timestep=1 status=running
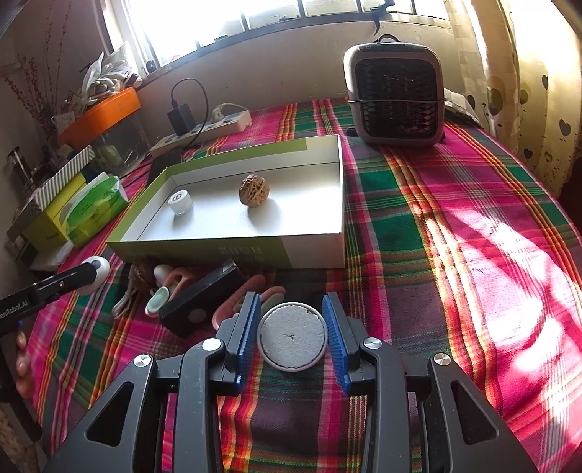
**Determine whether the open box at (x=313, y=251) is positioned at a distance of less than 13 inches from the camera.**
Yes

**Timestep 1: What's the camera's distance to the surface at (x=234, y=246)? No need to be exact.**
6 inches

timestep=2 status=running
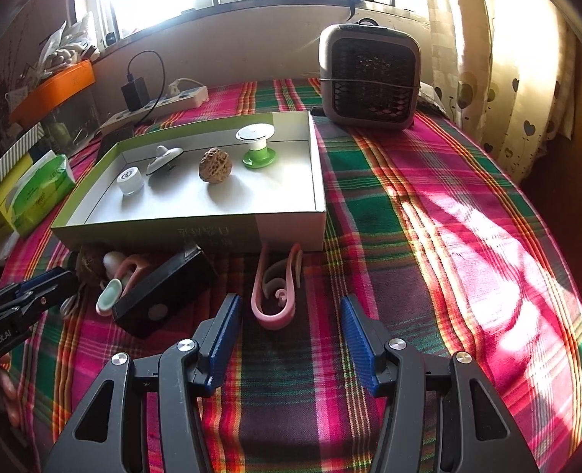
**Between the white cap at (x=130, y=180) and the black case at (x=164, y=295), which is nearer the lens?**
The black case

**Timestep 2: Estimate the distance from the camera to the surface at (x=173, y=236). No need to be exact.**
5 inches

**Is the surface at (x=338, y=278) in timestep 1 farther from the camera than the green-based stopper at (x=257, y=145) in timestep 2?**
No

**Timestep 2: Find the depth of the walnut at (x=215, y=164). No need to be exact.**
7 inches

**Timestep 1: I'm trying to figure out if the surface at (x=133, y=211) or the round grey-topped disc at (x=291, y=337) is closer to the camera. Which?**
The round grey-topped disc at (x=291, y=337)

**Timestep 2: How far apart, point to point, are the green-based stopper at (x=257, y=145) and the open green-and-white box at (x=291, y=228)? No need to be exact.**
4 inches

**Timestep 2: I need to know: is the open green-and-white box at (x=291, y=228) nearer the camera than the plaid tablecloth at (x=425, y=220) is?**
Yes

